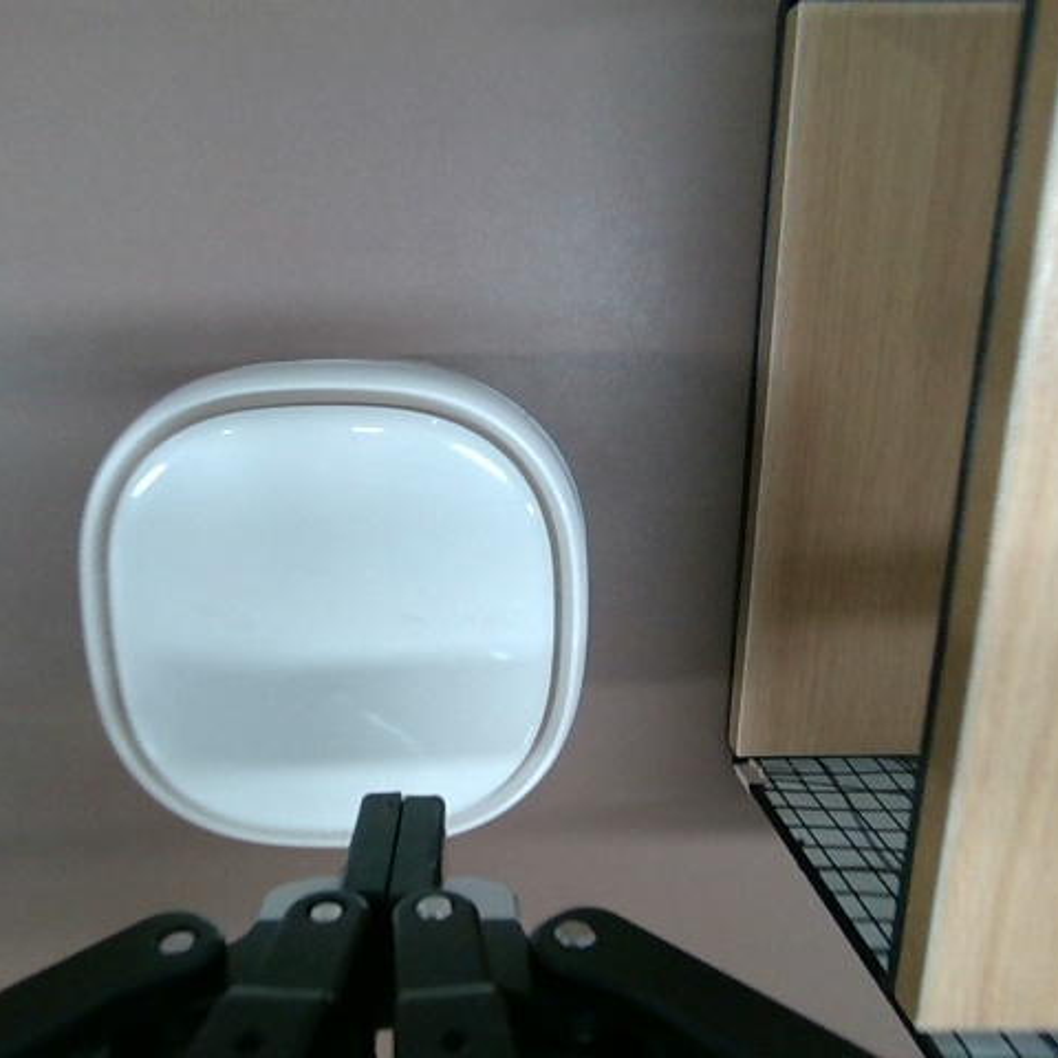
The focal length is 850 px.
Question: Do you know how wide the white lid is?
Answer: 13.3 centimeters

Question: distance camera the white lid
Answer: 21.8 centimeters

